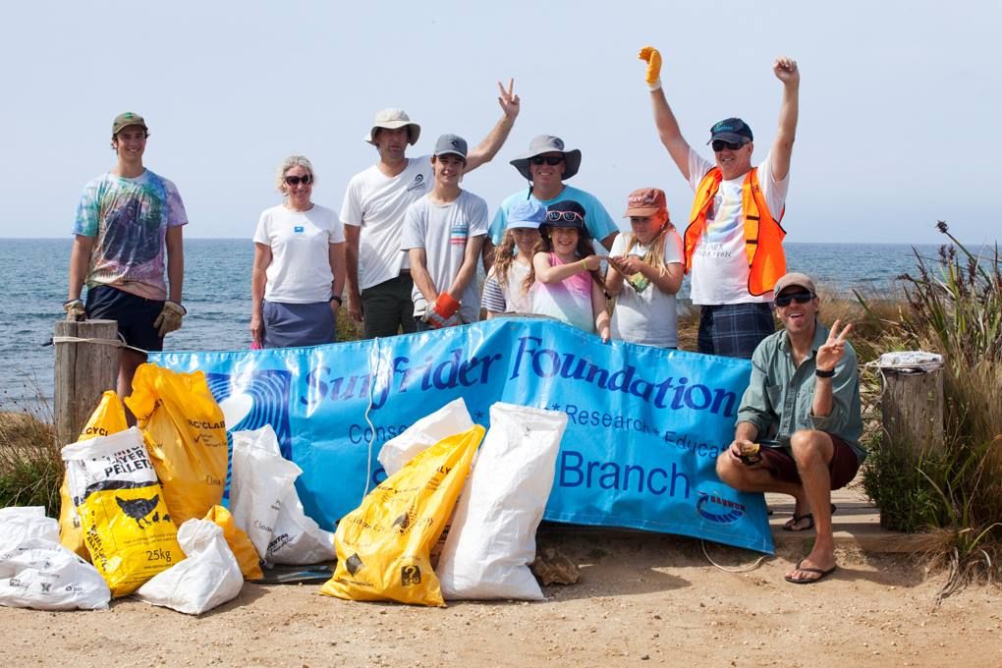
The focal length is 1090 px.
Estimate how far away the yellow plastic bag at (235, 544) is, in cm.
505.9
